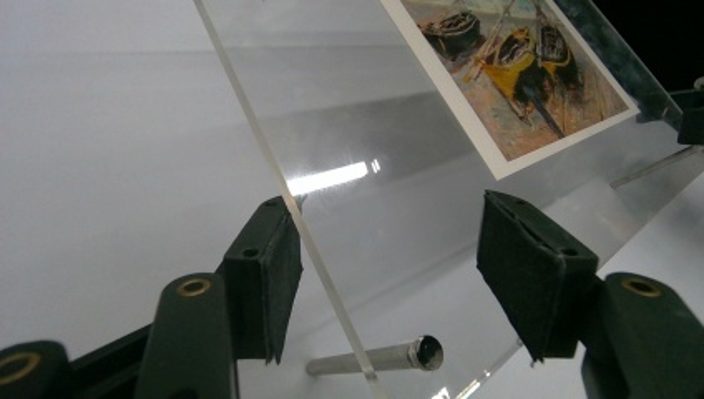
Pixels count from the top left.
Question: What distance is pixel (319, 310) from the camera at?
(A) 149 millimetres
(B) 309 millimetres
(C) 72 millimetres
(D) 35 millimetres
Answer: (A) 149 millimetres

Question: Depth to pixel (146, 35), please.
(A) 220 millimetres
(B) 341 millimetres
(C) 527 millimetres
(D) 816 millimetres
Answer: (A) 220 millimetres

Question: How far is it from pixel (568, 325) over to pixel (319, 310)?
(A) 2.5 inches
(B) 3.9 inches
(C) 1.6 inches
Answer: (B) 3.9 inches

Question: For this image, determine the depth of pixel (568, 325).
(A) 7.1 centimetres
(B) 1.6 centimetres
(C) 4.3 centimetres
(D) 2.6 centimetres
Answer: (A) 7.1 centimetres

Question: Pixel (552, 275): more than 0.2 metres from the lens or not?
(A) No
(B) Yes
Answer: (A) No

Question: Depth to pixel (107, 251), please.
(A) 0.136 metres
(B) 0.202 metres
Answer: (A) 0.136 metres

